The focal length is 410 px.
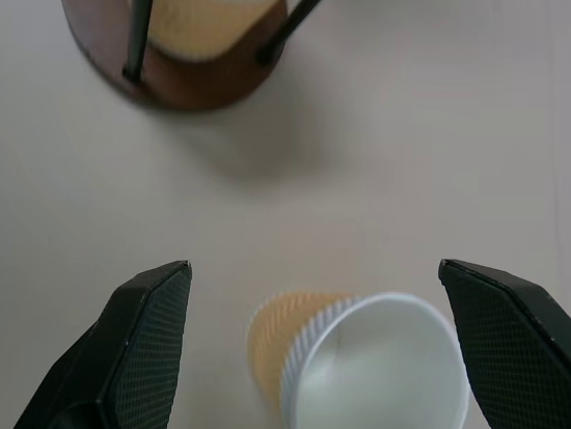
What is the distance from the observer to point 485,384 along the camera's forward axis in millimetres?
82

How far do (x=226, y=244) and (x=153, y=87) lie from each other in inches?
3.13

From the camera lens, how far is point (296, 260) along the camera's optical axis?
0.21 m

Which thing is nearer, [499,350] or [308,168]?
[499,350]

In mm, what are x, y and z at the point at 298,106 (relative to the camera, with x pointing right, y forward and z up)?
(7, 214, 56)

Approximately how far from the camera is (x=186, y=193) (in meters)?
0.19

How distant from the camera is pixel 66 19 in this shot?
173mm

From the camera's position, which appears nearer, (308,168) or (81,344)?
(81,344)

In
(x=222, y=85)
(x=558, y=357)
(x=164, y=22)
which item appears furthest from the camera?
(x=222, y=85)

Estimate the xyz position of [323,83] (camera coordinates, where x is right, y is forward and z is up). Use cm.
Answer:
(2.0, 21.9, 6.9)

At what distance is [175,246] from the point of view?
0.19 metres

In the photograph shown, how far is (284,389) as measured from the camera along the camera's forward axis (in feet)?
0.45

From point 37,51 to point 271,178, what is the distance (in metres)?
0.12

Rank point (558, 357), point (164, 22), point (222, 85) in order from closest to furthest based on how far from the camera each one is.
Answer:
1. point (558, 357)
2. point (164, 22)
3. point (222, 85)

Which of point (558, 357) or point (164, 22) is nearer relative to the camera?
point (558, 357)

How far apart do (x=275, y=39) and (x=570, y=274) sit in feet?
0.91

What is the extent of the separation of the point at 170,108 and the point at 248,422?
0.15 m

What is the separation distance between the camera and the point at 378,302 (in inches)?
5.66

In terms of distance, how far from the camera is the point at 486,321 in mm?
81

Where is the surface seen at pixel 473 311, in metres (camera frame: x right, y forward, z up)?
(0.040, 0.087, -0.020)

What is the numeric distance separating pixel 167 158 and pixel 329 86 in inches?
3.72

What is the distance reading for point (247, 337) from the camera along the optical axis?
19.9 centimetres
